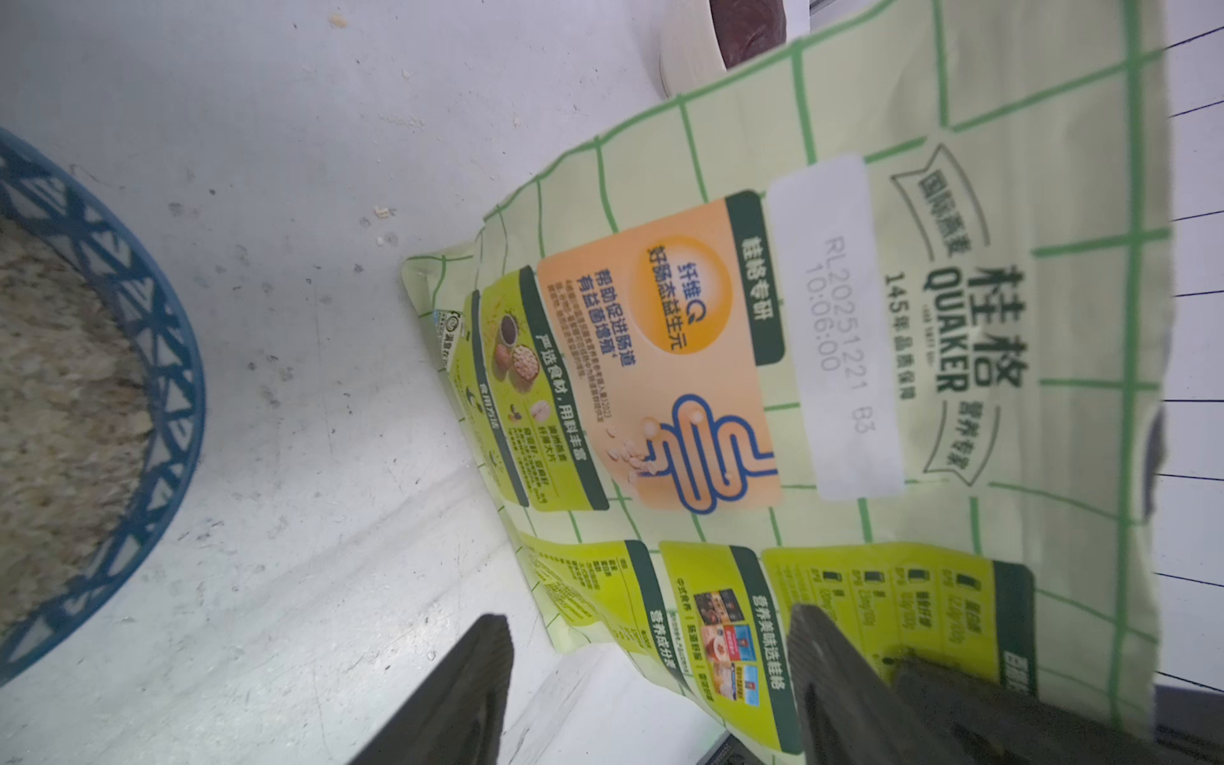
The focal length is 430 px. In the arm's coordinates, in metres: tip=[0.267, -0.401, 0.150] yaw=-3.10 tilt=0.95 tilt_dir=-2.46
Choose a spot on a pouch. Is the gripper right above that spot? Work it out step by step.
Pouch: pixel (827, 397)
Going straight down, the gripper lands at: (628, 625)
Error right in the image ≈ 0.022 m
Error up in the image ≈ 0.047 m
Image right, in the arm's axes = (cos(yaw), sin(yaw)) = (cos(-3.10), sin(-3.10)) = (-0.999, -0.042)
Image up, in the arm's axes = (-sin(yaw), cos(yaw)) = (0.042, -0.999)
Move = error right * image right + error up * image up = 0.022 * (-0.999, -0.042) + 0.047 * (0.042, -0.999) = (-0.020, -0.048) m
Target = tip + move = (0.267, -0.401) + (-0.020, -0.048) = (0.247, -0.449) m
Distance to move = sqrt((-0.020)^2 + (-0.048)^2) = 0.052 m
Lined up (within 0.02 m)? 0.052 >= 0.02, so no
